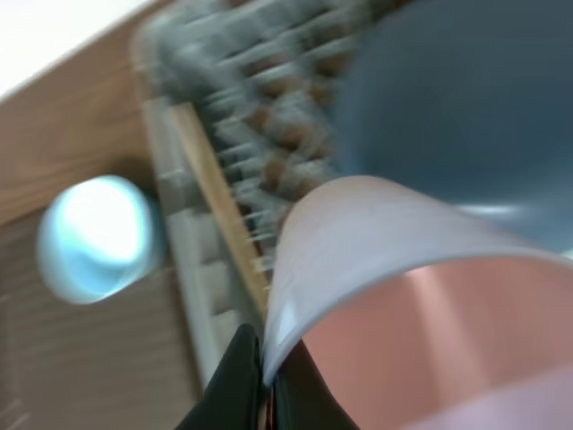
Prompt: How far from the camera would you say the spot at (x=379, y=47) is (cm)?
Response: around 25.8 centimetres

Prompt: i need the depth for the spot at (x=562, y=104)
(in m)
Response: around 0.211 metres

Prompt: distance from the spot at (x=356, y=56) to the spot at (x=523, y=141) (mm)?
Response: around 118 millimetres

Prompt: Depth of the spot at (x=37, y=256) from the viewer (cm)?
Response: around 45.5 centimetres

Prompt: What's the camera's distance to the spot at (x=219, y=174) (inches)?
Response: around 12.7 inches

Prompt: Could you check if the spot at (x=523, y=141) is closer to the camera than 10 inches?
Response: yes

